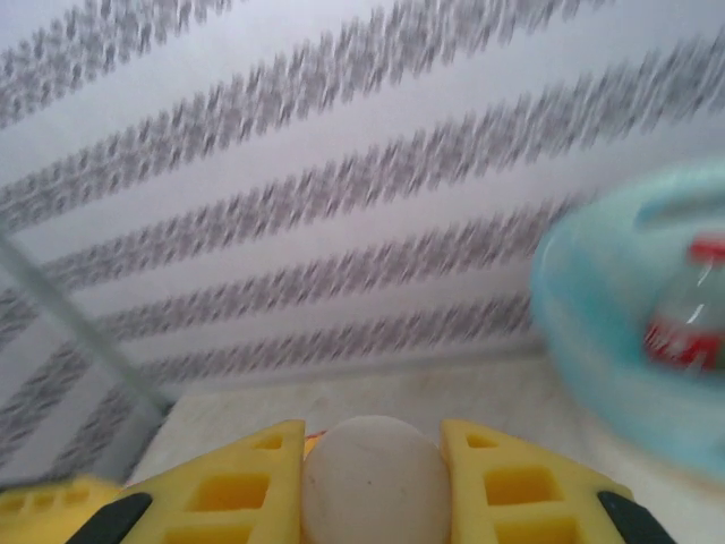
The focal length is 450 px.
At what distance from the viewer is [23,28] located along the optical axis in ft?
1.743

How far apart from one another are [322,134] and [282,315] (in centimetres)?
32.9

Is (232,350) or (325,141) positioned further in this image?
(232,350)

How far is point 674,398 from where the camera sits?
0.800ft

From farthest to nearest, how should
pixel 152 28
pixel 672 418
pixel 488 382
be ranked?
pixel 488 382 → pixel 152 28 → pixel 672 418

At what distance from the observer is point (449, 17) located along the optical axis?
0.443m

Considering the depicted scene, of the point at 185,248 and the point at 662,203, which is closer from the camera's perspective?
the point at 662,203

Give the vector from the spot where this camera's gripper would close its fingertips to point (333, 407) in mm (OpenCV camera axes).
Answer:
(-50, 186, 661)

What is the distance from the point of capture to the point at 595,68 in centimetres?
44.5

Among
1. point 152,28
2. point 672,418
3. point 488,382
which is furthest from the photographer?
point 488,382

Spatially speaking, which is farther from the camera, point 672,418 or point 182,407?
point 182,407

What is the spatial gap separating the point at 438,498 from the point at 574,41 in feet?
1.613

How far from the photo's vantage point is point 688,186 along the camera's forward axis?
0.402m

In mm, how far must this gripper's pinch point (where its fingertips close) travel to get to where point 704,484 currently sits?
303

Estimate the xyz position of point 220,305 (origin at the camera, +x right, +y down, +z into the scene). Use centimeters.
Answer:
(-24.5, 4.9, 76.5)

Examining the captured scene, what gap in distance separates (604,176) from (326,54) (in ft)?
1.124

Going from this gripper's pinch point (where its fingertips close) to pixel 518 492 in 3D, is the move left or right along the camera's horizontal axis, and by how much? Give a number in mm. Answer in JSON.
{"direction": "right", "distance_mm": 23}

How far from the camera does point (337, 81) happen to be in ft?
1.645

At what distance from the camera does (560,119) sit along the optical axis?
48.1 cm

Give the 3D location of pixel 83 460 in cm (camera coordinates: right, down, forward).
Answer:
(-51.7, 34.0, 81.5)

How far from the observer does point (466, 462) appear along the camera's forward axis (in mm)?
70

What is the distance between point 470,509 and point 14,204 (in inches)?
34.65

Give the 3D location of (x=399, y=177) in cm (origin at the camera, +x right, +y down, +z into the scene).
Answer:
(4.6, -12.5, 56.0)

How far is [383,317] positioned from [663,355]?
38.6 centimetres

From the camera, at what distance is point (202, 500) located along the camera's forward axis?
64mm

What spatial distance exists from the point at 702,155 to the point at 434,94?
0.971 ft

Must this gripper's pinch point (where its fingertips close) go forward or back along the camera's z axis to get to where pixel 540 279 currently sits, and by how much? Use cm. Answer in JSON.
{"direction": "forward", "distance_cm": 25.8}
